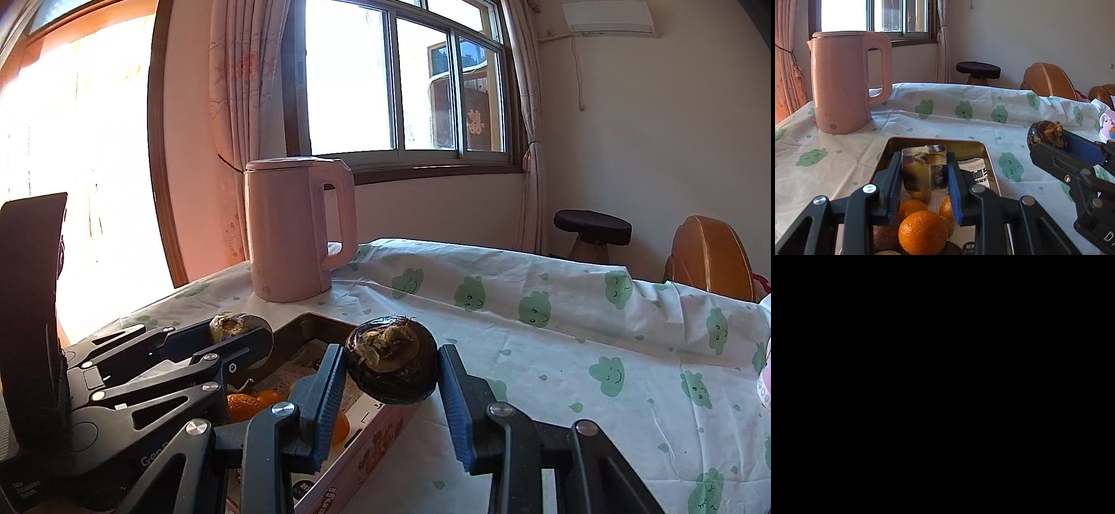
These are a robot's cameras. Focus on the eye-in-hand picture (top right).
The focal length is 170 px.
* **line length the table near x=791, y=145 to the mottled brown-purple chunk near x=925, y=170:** 31.6 cm.
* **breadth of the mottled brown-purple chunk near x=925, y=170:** 2.8 cm.
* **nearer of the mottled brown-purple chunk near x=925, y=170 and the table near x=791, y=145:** The mottled brown-purple chunk.
